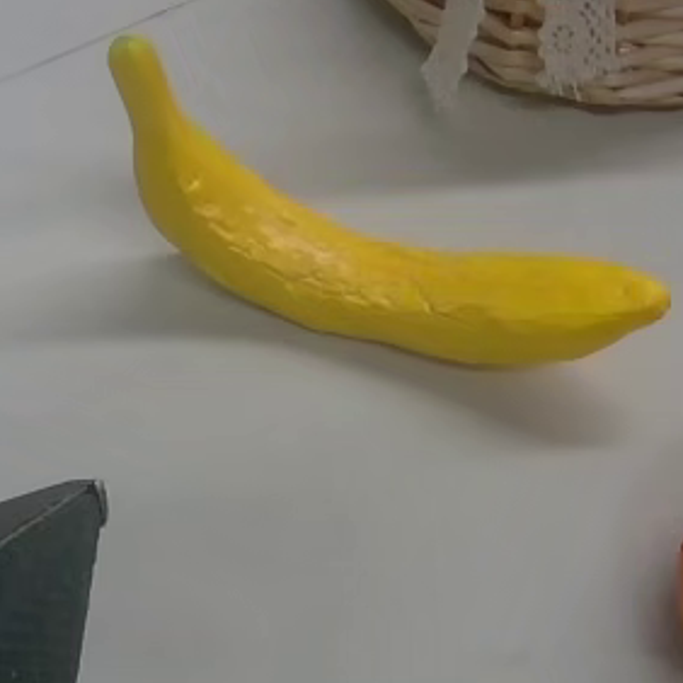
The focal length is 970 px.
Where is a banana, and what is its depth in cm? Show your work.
Location: (463, 308)
Opposite edges: (134, 140), (585, 353)
Size in pixels = sqrt((585 - 134)**2 + (353 - 140)**2) = 499 px
Physical size ~ 13.1 cm
Distance = focal length * physical size / size in pixels = 970 * 13.1 / 499 = 25.5 cm
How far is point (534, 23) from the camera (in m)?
0.31
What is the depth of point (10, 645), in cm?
7.4
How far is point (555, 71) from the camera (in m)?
0.31
